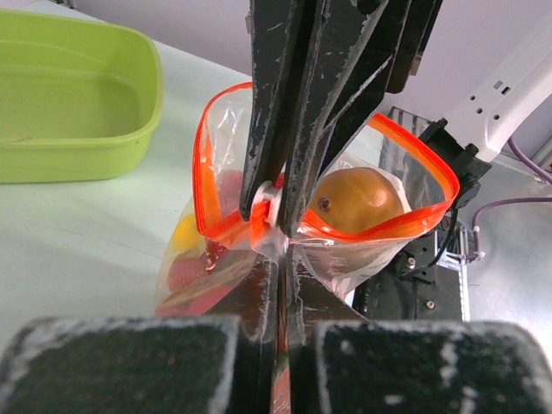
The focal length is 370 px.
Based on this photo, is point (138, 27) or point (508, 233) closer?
point (508, 233)

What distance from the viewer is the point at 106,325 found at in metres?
0.035

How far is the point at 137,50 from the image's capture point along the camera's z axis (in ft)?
1.821

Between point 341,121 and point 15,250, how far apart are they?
1.203 feet

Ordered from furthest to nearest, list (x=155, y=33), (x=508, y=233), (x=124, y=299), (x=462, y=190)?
(x=155, y=33) → (x=508, y=233) → (x=462, y=190) → (x=124, y=299)

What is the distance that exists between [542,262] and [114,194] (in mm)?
595

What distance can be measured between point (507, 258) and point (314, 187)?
50.1 centimetres

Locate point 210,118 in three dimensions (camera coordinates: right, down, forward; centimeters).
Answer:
(-3.2, -4.4, 18.5)

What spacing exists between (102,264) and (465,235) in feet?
1.539

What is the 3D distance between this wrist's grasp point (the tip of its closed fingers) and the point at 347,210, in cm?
6.7

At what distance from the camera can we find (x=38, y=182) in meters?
0.426

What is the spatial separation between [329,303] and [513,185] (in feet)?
2.283

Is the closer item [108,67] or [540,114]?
[108,67]

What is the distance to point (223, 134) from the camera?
189mm

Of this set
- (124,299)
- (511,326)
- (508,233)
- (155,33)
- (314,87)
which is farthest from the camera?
(155,33)

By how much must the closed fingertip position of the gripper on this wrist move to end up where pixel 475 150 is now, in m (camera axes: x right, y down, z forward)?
(0.207, -0.079, 0.234)

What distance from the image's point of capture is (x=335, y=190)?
212 millimetres

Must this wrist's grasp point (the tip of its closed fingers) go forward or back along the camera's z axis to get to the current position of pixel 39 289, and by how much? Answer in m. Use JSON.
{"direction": "forward", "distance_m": 0.202}

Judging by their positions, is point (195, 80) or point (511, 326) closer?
point (511, 326)

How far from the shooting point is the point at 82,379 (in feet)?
0.103

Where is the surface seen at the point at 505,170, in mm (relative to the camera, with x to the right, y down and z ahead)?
(431, -69, 675)

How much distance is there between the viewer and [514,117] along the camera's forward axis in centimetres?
36.8

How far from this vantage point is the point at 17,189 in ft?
1.378

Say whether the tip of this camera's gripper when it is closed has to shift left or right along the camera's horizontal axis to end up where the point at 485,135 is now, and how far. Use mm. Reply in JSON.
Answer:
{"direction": "right", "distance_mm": 215}

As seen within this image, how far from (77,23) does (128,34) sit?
7.1 centimetres

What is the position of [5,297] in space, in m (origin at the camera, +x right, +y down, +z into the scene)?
(-0.243, 0.082, 0.340)

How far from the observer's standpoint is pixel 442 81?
677 mm
